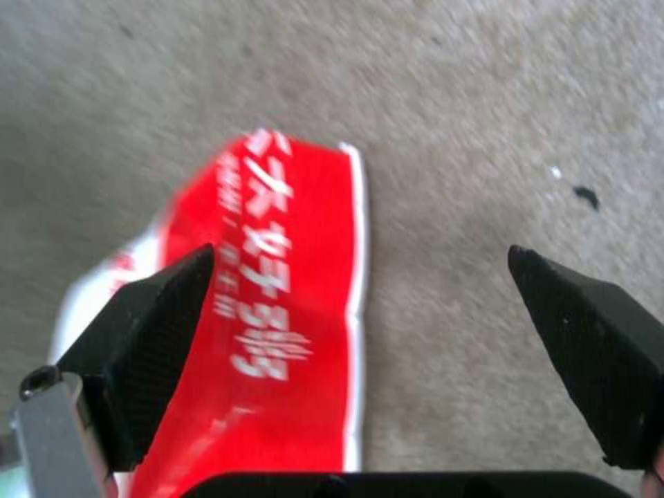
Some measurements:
**How far from the camera would you say the surface at column 643, row 357 is?
(A) 0.022 m
(B) 0.128 m
(C) 0.039 m
(D) 0.071 m**
D

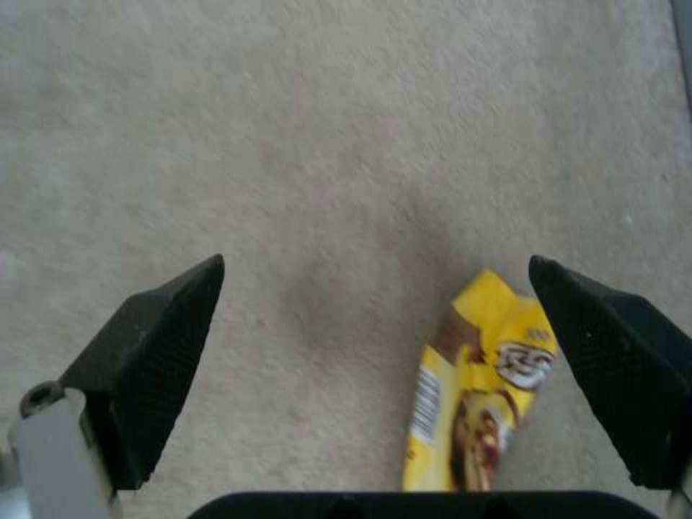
**How far from the camera would you say the surface at column 650, row 127 is?
(A) 0.267 m
(B) 0.168 m
(C) 0.673 m
(D) 0.424 m**
A

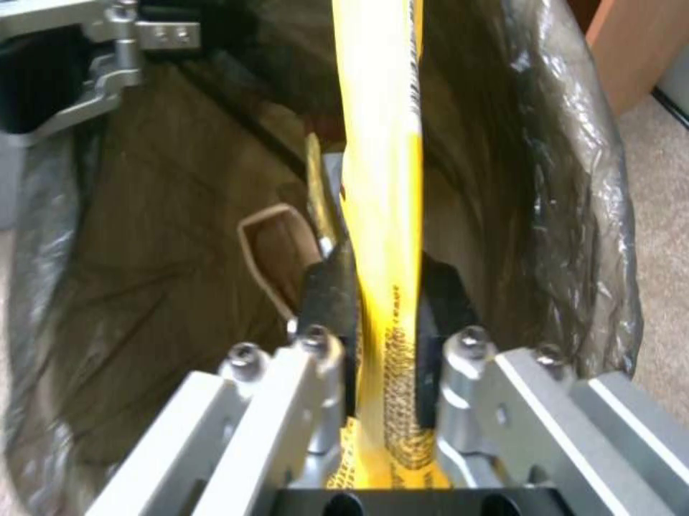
**How far from the camera would you say the surface at column 675, row 334 is?
(A) 0.253 m
(B) 0.923 m
(C) 0.483 m**
C

